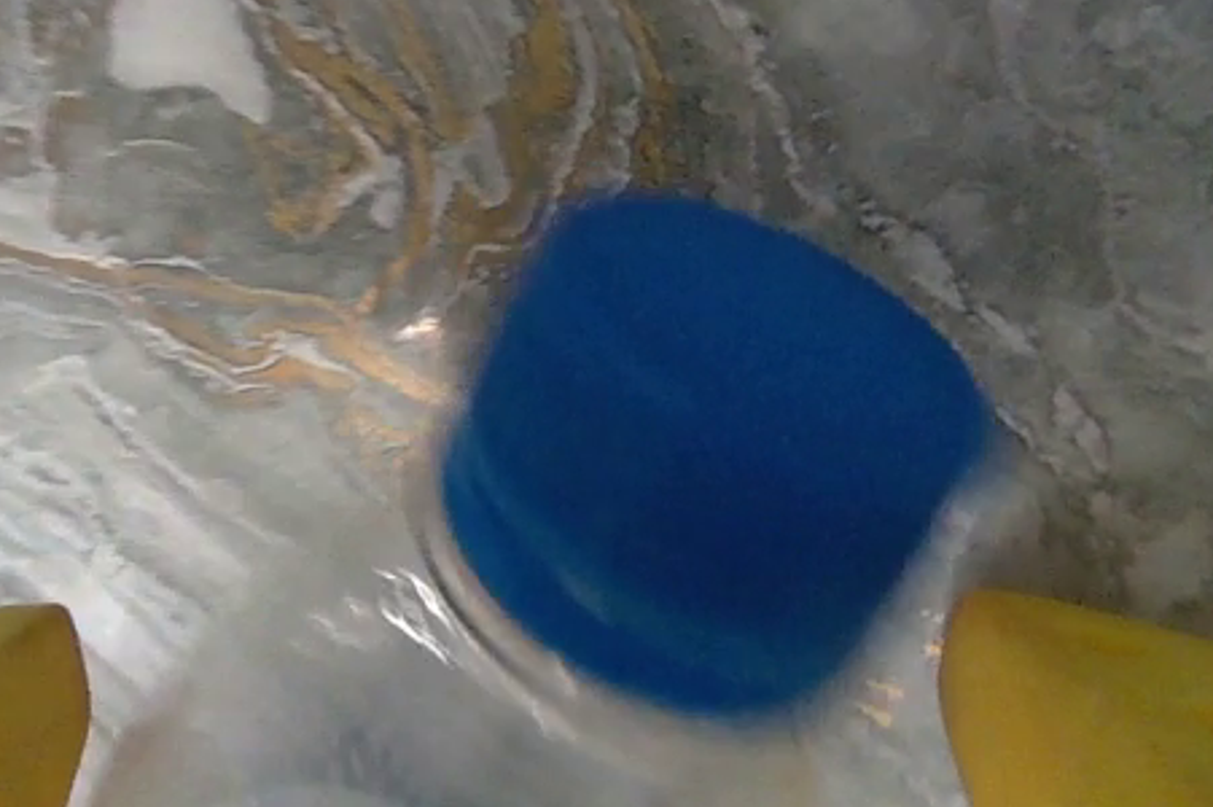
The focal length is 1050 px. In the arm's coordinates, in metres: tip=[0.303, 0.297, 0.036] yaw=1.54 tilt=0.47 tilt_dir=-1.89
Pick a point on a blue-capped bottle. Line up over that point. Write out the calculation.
Blue-capped bottle: pixel (533, 689)
Spot straight below the gripper: (540, 616)
Error right in the picture: about -0.005 m
Error up in the picture: about -0.018 m
Picture right, in the arm's axes = (cos(yaw), sin(yaw)) = (cos(1.54), sin(1.54)) = (0.031, 1.000)
Picture up, in the arm's axes = (-sin(yaw), cos(yaw)) = (-1.000, 0.031)
Move = error right * picture right + error up * picture up = -0.005 * (0.031, 1.000) + (-0.018) * (-1.000, 0.031) = (0.018, -0.006) m
Target = tip + move = (0.303, 0.297) + (0.018, -0.006) = (0.321, 0.291) m
Length of the move = sqrt(0.018^2 + (-0.006)^2) = 0.019 m
Already lined up (within 0.02 m)? 0.019 < 0.02, so yes
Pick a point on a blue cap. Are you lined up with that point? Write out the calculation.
Blue cap: pixel (711, 442)
Spot straight below the gripper: (540, 616)
Error right in the picture: about 0.015 m
Error up in the picture: about 0.020 m
Picture right, in the arm's axes = (cos(yaw), sin(yaw)) = (cos(1.54), sin(1.54)) = (0.031, 1.000)
Picture up, in the arm's axes = (-sin(yaw), cos(yaw)) = (-1.000, 0.031)
Move = error right * picture right + error up * picture up = 0.015 * (0.031, 1.000) + 0.020 * (-1.000, 0.031) = (-0.020, 0.016) m
Target = tip + move = (0.303, 0.297) + (-0.020, 0.016) = (0.283, 0.313) m
Length of the move = sqrt((-0.020)^2 + 0.016^2) = 0.026 m
Lined up (within 0.02 m)? 0.026 >= 0.02, so no
